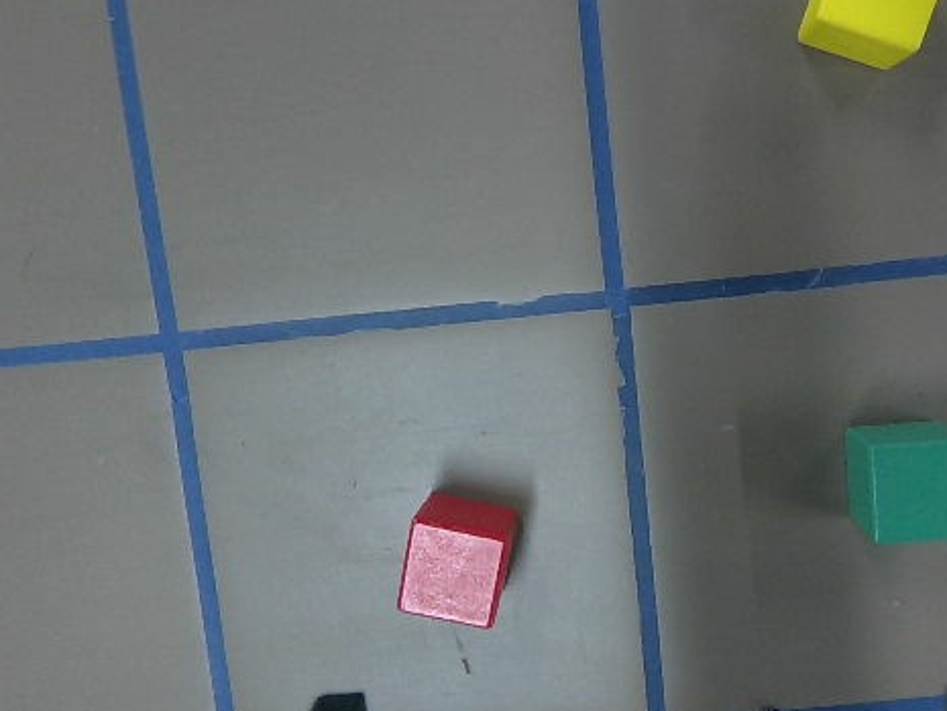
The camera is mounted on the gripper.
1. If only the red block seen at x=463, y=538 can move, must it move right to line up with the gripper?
Yes.
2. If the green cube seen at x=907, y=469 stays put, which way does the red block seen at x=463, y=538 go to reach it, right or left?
Right.
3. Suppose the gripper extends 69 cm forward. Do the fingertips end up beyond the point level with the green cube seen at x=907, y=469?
Yes.
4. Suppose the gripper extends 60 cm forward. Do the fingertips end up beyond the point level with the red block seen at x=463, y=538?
Yes.
